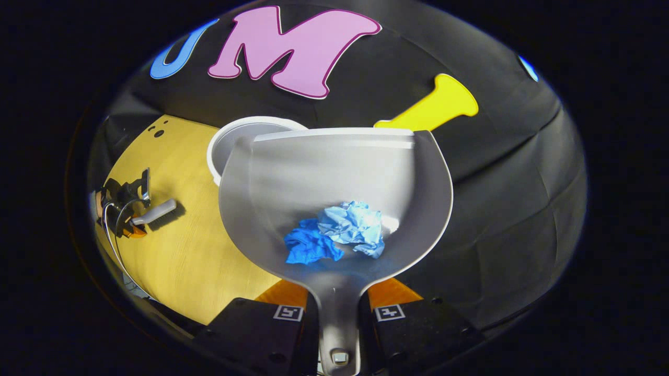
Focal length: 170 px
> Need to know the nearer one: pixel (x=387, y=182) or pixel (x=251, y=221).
pixel (x=251, y=221)
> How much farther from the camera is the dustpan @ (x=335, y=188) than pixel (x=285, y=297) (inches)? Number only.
2.9
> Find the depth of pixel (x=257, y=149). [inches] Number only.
6.1
